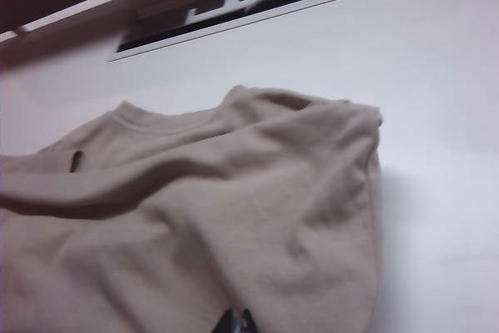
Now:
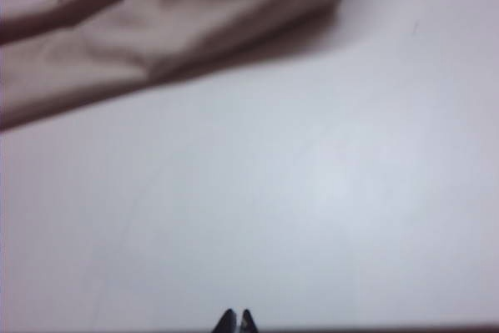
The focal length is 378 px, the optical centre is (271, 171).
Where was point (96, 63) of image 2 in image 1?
[109, 309]
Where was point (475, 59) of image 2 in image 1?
out of view
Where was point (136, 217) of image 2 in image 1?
out of view
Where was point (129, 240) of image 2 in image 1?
out of view
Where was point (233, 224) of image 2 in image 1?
out of view
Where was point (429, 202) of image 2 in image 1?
out of view
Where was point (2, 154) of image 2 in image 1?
out of view
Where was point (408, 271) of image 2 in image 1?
out of view
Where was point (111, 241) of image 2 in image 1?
out of view
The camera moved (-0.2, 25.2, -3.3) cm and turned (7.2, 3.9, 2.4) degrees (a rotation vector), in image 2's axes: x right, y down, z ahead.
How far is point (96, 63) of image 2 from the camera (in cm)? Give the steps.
Same point in image 1: (109, 309)
Lens distortion: small
Without the rotation = (109, 309) rotated by (-7.2, -3.9, -2.4) degrees = (74, 380)
Parallax in y = 380 - 63 = 317 px
Pixels from centre = 380 - 171 = 209 px
Depth = (focal length · move down - pixels from centre · move ahead) / parallax = (378 · 25.2 - 209 · (-3.3)) / 317 = (9525.6 - (-689.7)) / 317 = 10215.3 / 317 = 32.2 cm
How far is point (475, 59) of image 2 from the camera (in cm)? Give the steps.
Same point in image 1: out of view, so can't triangulate
Estimated depth ≈ 18.4 cm
